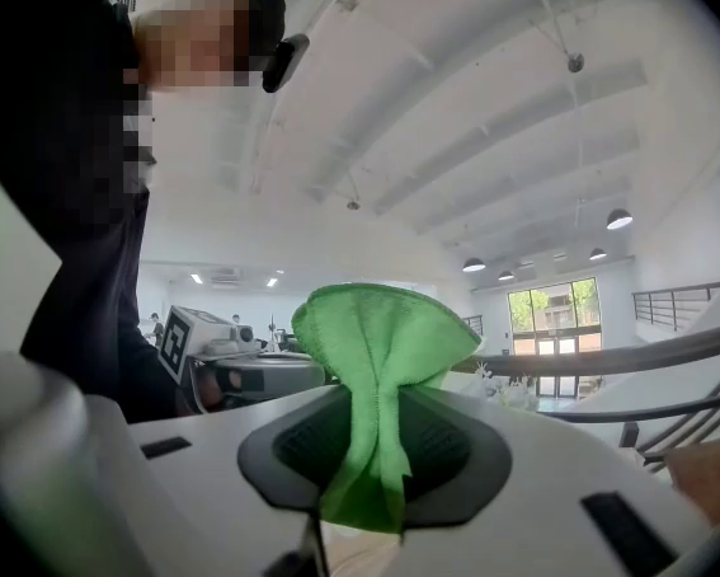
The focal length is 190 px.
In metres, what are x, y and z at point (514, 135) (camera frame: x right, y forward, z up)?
(2.248, 1.889, 2.310)

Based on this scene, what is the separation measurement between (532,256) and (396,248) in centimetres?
408.9

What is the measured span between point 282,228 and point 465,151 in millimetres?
3234

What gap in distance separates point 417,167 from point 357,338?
352.9 centimetres

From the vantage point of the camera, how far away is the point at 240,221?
280.1cm

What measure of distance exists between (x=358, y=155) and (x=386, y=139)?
18.31 inches

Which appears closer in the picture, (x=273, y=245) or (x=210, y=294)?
(x=273, y=245)

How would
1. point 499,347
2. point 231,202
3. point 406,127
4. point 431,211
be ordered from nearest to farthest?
point 406,127, point 231,202, point 431,211, point 499,347

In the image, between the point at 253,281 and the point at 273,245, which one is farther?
the point at 253,281

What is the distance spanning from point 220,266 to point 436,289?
4.903 meters

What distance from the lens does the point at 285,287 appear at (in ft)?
15.809

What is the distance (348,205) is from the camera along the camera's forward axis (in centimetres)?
262.6

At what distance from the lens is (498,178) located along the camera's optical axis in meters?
2.780

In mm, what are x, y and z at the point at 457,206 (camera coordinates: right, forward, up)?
(2055, 3616, 1760)

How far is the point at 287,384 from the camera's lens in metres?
0.131

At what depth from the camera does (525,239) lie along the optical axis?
4094mm

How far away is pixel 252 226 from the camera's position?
2886 mm

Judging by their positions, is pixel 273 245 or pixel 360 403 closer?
pixel 360 403

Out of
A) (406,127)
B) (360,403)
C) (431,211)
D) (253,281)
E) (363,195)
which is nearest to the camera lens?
(360,403)

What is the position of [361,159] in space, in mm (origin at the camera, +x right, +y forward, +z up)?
(-4, 2655, 1988)

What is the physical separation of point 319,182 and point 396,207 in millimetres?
1669

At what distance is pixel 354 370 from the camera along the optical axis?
0.332ft

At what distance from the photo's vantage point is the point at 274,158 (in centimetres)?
232.5
